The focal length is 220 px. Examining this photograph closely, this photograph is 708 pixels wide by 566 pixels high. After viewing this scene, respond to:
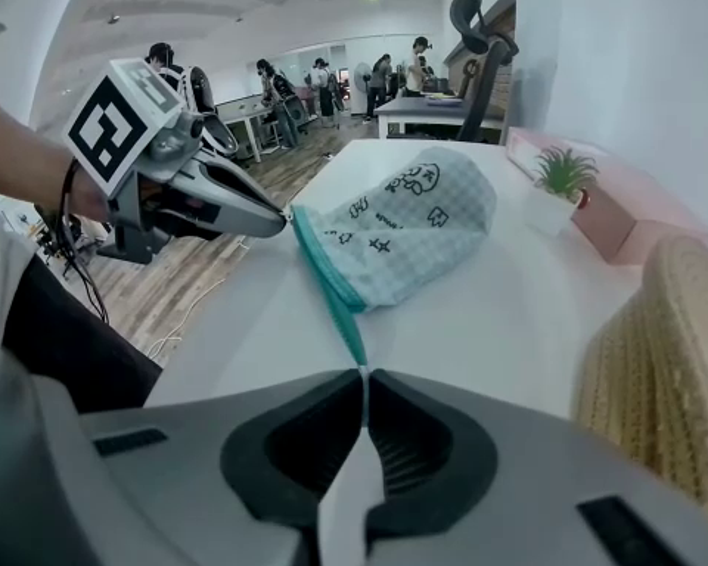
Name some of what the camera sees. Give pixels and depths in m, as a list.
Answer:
- pouch (403, 221): 0.186 m

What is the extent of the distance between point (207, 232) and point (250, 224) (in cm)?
4.5

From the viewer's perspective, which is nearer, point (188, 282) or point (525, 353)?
point (525, 353)

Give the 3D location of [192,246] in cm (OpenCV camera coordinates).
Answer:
(-143.3, -29.2, 172.9)

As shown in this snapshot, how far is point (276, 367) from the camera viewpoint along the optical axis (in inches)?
5.41

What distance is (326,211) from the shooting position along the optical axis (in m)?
0.258

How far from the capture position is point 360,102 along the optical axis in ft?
14.114

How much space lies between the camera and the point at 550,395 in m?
0.099

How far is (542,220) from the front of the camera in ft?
0.582

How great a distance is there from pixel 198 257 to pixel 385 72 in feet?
15.922

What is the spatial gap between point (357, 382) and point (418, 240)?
0.350 ft

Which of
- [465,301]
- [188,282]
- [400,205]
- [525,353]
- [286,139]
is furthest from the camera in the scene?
[286,139]

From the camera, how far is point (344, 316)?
5.74 inches

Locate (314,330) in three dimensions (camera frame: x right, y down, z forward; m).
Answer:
(-0.027, 0.033, 0.153)

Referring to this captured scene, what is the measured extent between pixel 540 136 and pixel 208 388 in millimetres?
561

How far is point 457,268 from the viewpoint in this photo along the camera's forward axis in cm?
17.3

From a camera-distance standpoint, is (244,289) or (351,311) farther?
(244,289)

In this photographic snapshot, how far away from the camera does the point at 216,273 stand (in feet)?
4.761
